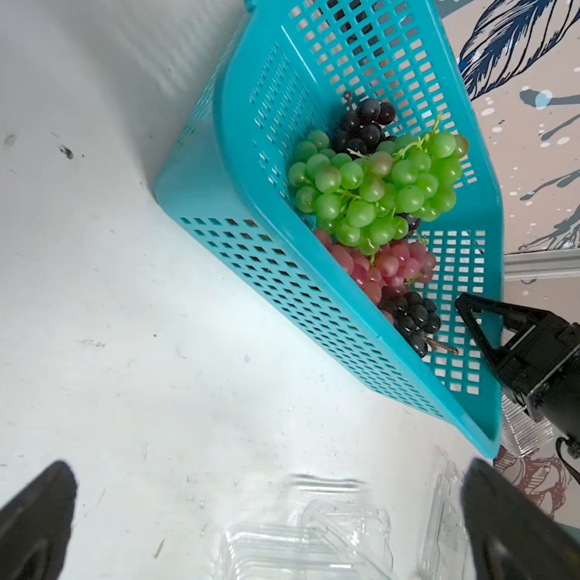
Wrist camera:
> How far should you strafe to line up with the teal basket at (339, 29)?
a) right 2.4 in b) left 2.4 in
a
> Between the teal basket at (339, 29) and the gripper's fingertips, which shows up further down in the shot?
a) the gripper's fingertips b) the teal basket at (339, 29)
a
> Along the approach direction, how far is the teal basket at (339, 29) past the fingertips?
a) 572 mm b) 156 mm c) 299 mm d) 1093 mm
c
